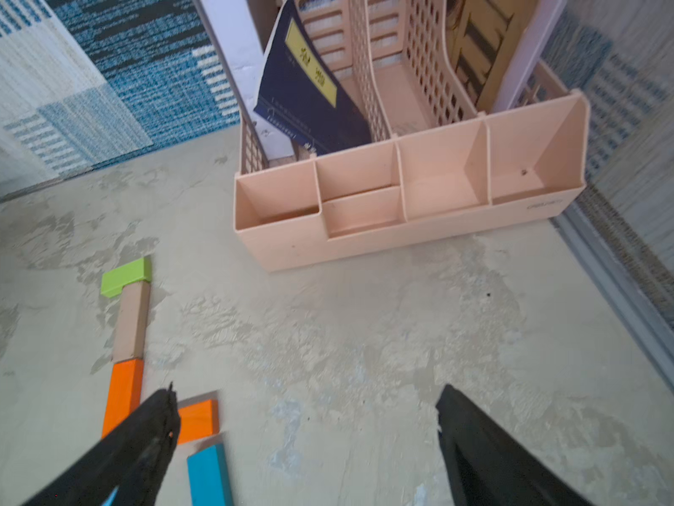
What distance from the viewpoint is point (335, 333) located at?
11.77 inches

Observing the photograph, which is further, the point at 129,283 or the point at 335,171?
the point at 129,283

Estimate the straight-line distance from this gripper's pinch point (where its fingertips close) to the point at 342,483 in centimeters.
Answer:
19.8

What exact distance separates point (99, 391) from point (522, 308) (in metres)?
0.457

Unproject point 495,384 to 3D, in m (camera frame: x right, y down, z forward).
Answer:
(0.137, 0.108, 0.267)

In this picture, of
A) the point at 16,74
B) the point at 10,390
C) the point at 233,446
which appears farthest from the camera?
the point at 16,74

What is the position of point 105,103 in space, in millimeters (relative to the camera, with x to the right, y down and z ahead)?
(-388, -233, 432)

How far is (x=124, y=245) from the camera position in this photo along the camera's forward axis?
0.386 meters

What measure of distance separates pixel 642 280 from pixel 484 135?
22.9 cm

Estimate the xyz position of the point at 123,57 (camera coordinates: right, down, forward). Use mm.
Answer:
(-324, -276, 393)

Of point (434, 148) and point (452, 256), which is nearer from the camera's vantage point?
point (434, 148)

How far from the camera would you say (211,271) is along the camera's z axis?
34.9 cm

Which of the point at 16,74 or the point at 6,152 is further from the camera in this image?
the point at 6,152

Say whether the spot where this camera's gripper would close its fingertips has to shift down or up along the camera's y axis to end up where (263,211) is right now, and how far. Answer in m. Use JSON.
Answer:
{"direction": "up", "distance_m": 0.095}

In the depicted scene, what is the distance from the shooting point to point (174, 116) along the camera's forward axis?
479 mm

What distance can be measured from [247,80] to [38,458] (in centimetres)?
44.4

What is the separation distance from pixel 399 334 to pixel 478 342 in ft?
0.232

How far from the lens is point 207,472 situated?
240mm

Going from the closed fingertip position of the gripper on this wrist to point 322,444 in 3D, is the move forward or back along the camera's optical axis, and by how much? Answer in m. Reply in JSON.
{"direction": "forward", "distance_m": 0.161}

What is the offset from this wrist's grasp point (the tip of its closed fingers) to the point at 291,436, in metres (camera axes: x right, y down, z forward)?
(-0.033, 0.108, 0.165)

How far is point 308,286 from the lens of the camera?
32.6 centimetres

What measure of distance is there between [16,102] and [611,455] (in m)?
0.817

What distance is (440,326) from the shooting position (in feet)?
0.961

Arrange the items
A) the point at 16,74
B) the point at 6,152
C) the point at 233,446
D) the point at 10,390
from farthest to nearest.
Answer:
the point at 6,152 > the point at 16,74 > the point at 10,390 > the point at 233,446

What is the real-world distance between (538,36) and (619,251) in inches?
9.77

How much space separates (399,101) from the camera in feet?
1.438

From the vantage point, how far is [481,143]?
28.9 cm
